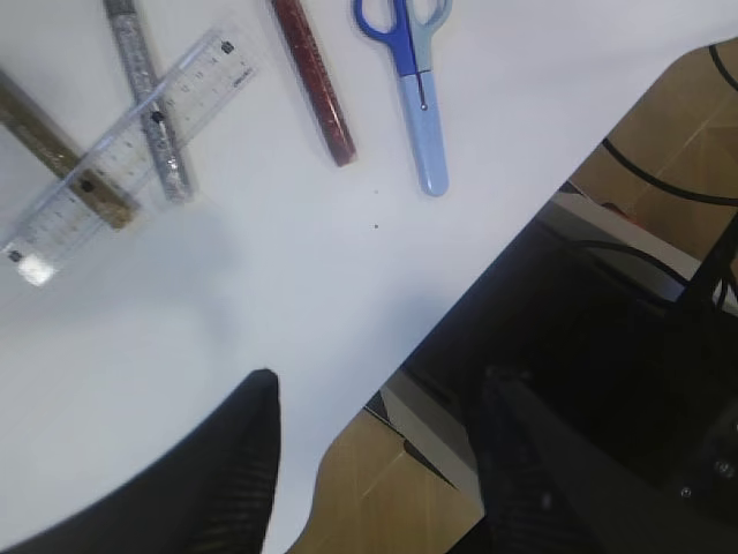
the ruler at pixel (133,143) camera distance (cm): 29.4
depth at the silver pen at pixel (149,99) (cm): 28.8
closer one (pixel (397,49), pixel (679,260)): pixel (397,49)
